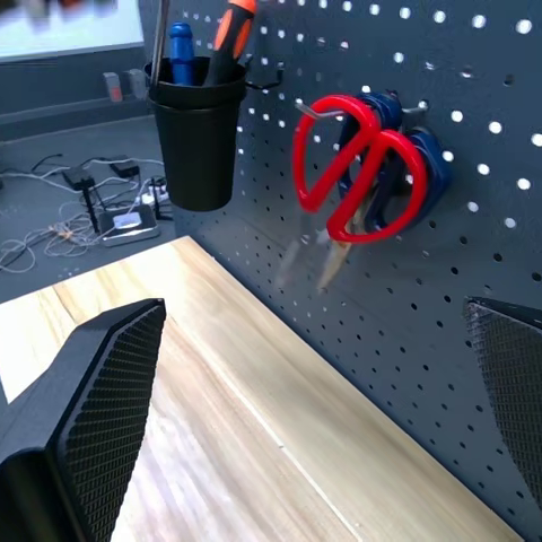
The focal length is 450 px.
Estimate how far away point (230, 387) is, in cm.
43.9
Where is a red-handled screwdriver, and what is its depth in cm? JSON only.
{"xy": [235, 25], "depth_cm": 32.4}
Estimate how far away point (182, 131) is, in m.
0.342
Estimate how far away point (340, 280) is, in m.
0.398
